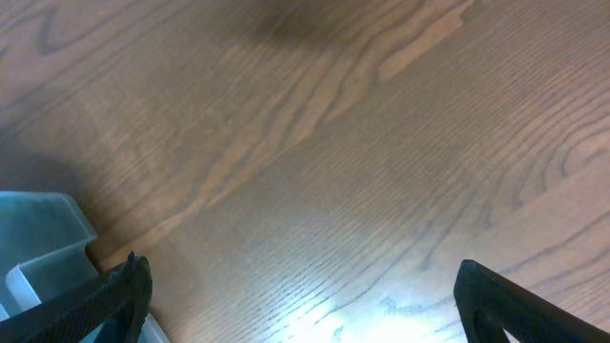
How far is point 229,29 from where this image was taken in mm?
326

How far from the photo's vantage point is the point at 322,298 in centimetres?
31.9

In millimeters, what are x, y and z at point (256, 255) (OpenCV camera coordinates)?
(-48, 90, 325)

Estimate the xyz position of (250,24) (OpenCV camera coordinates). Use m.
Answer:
(-0.055, -0.154, 0.324)

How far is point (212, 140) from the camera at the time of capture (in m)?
0.328

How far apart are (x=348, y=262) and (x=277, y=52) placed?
0.229 meters

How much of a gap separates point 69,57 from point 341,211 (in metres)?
0.347

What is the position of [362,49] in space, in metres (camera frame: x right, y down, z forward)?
(0.061, -0.123, 0.314)

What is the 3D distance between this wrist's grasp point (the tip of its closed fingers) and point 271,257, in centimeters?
23.8

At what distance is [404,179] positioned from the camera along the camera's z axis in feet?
1.019

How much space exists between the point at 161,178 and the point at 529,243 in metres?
0.382

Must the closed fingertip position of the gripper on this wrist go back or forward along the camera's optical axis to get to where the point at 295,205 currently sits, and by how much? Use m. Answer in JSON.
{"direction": "forward", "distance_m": 0.226}

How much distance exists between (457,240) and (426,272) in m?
0.044

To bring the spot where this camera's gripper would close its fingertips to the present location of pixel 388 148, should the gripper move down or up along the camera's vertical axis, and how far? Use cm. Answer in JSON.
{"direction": "up", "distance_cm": 5.7}

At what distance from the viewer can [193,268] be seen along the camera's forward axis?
0.331 meters

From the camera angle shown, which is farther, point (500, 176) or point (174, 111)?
point (174, 111)

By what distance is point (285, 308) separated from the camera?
32.2 centimetres

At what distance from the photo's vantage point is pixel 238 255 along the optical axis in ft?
1.071

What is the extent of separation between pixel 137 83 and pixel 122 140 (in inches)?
2.55

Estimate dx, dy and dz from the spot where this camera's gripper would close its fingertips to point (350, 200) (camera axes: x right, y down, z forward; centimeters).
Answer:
(4.9, -0.4, 22.1)

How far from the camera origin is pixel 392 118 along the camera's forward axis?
0.311 m

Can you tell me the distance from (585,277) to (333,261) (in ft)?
0.798

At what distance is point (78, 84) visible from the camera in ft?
1.122
